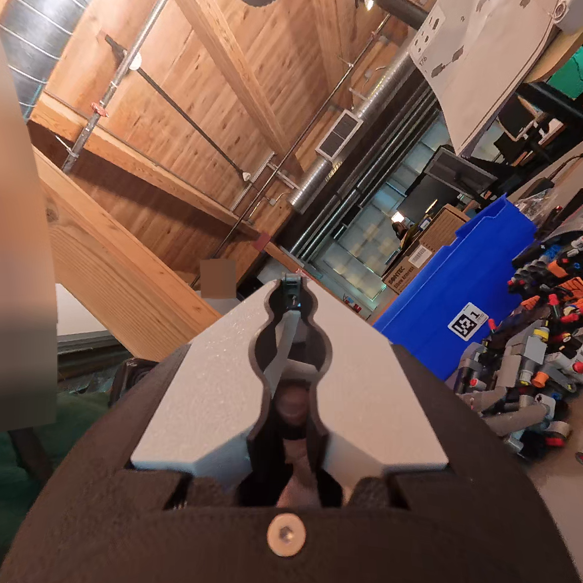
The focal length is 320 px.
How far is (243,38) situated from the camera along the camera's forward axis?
3366 millimetres

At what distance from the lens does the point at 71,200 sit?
87.4cm

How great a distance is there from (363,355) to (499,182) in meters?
3.007

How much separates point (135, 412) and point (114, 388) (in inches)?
7.66

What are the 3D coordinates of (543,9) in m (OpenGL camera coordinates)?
(0.225, 0.248, -0.307)

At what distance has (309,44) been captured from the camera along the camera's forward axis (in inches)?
165.06

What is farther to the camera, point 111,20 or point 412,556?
point 111,20

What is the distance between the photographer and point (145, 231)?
4000 millimetres

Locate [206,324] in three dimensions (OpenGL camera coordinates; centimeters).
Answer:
(-21.0, -8.8, -78.9)

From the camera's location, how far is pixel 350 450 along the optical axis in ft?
0.212

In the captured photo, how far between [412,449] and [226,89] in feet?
13.893

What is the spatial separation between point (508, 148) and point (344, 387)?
4942 millimetres

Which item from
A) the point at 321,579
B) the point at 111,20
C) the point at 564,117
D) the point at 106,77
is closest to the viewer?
the point at 321,579

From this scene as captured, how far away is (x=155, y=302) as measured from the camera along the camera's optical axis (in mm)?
774

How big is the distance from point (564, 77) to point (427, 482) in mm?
3509

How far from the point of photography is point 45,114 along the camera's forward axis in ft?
6.751

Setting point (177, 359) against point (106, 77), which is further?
point (106, 77)

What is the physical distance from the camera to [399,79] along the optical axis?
189.77 inches

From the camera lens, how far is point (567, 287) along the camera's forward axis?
0.258m

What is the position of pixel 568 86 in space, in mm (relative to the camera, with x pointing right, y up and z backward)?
(2040, 1486, -2492)

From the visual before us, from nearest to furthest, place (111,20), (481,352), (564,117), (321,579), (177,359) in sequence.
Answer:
(321,579), (177,359), (481,352), (564,117), (111,20)

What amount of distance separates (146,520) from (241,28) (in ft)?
13.540

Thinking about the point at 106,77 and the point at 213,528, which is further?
the point at 106,77
